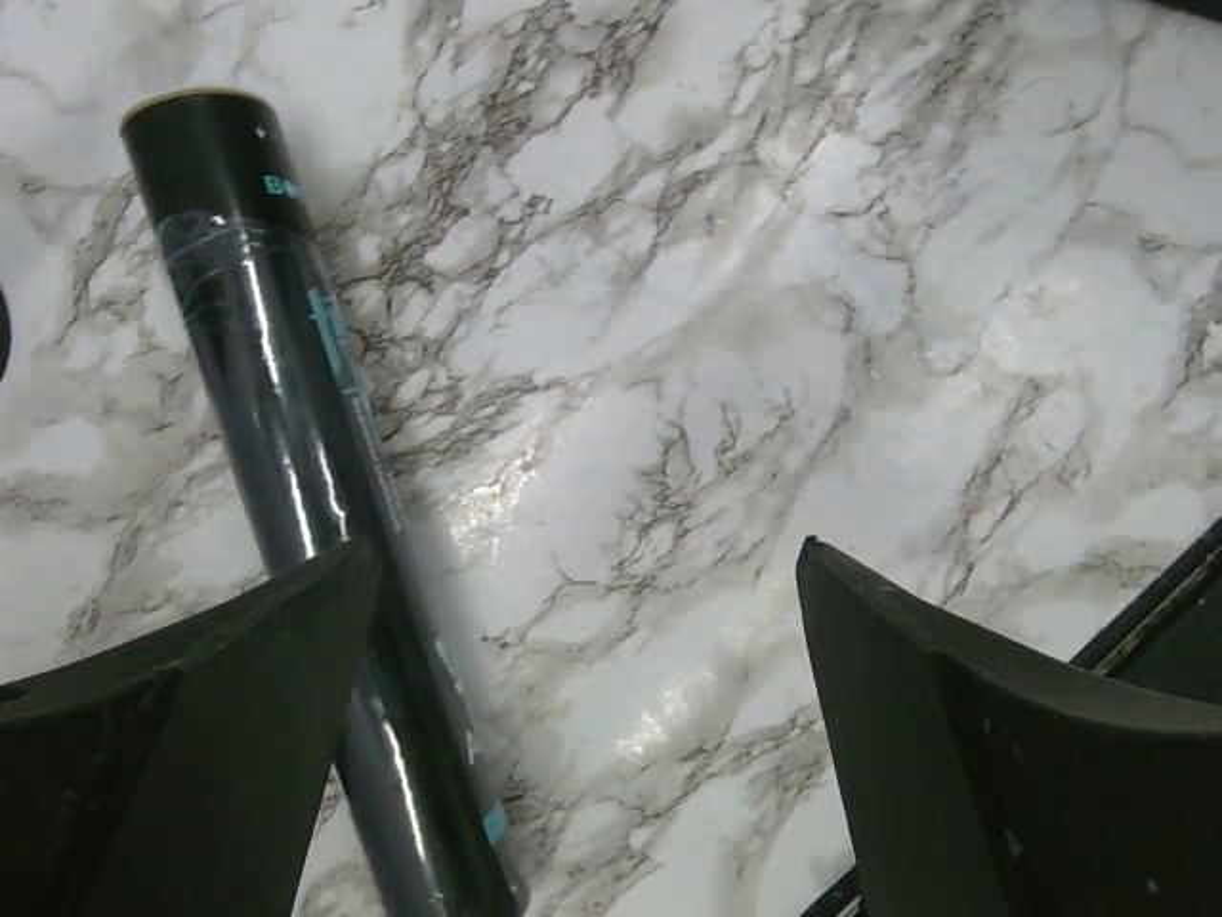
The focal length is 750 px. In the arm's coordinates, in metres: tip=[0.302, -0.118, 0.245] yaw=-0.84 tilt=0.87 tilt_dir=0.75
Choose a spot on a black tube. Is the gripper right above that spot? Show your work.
Black tube: at (210, 157)
Spot straight below the gripper: (616, 502)
Offset right in the image ~ -0.169 m
Offset up in the image ~ 0.149 m
Image right, in the arm's axes = (cos(yaw), sin(yaw)) = (cos(-0.84), sin(-0.84)) = (0.667, -0.745)
Image up, in the arm's axes = (-sin(yaw), cos(yaw)) = (0.745, 0.667)
Move = offset right * image right + offset up * image up = -0.169 * (0.667, -0.745) + 0.149 * (0.745, 0.667) = (-0.002, 0.225) m
New position = tip + move = (0.302, -0.118) + (-0.002, 0.225) = (0.300, 0.107) m
Length of the move = sqrt((-0.002)**2 + 0.225**2) = 0.225 m
Lined up (within 0.02 m)? 0.225 >= 0.02, so no
